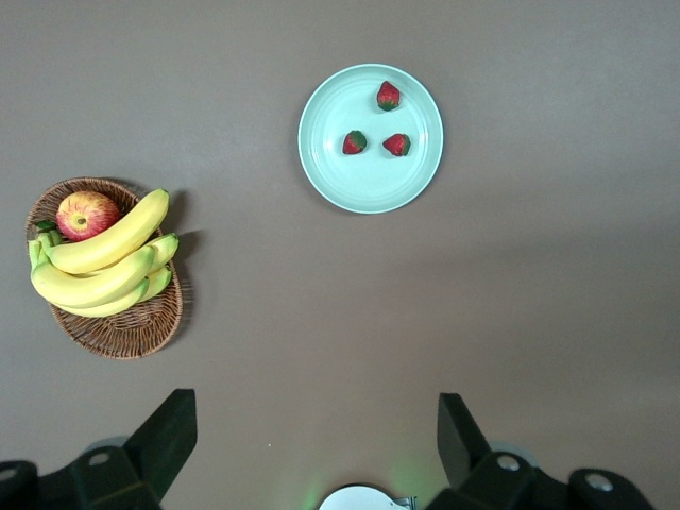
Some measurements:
### Distance from the plate located at x=374, y=181 to the red strawberry located at x=388, y=95?
A. 116 mm
B. 55 mm
A

### Quick check: width of the plate located at x=374, y=181?
A. 200 mm
B. 359 mm
C. 643 mm
A

### How far off is the red strawberry located at x=388, y=95 from whoever took this picture?
A. 544 mm
B. 319 mm
C. 927 mm
D. 187 mm
A

